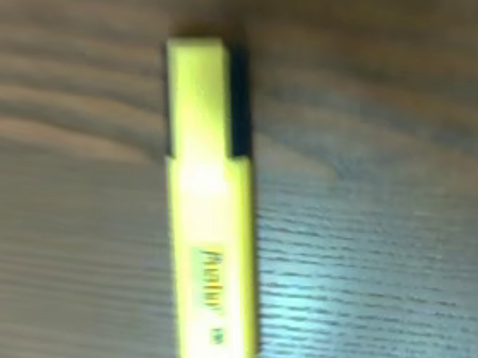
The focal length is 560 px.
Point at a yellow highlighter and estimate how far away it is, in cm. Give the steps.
Pixel: (208, 69)
Edges: (171, 219), (253, 216)
Span in pixels = √((253 - 171)² + (219 - 216)²) = 82 px
Physical span ≈ 2.5 cm
Depth = focal length · physical span / span in pixels = 560 · 2.5 / 82 = 17.1 cm
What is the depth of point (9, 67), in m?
0.18
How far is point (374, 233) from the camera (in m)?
0.19
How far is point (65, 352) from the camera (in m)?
0.21
